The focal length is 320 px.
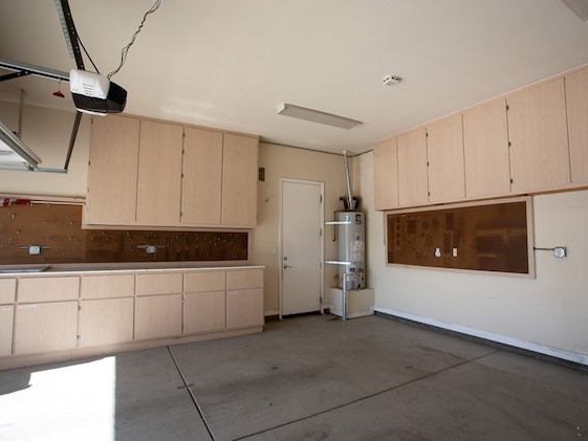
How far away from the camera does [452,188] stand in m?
4.08

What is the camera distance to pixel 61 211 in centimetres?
408

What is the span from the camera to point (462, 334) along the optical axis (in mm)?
4150

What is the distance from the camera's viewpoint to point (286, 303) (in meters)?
5.39

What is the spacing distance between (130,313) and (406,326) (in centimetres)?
379

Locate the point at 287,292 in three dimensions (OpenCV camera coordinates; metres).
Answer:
(-0.10, 1.22, 5.41)

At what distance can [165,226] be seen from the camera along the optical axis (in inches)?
174

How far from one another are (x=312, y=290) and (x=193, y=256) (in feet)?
7.07

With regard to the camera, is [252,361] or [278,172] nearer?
[252,361]

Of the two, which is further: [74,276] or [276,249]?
[276,249]

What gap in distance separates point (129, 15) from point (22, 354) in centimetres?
341

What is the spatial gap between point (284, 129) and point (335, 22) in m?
2.39

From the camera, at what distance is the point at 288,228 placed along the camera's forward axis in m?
5.52

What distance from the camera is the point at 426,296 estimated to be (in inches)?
186

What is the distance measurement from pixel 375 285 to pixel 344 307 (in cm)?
76

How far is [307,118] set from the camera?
421 centimetres

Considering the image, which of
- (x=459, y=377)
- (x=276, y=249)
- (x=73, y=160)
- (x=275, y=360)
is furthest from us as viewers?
(x=276, y=249)

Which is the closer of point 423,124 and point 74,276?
point 74,276

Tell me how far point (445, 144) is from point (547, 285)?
205cm

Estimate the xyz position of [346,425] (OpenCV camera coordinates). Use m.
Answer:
(0.37, 1.44, 2.22)

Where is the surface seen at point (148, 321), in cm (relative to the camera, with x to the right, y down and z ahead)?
(-174, 121, 391)

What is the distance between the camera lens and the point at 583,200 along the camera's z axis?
10.2 ft

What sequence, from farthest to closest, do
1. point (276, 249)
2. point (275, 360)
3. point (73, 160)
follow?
point (276, 249) > point (73, 160) > point (275, 360)
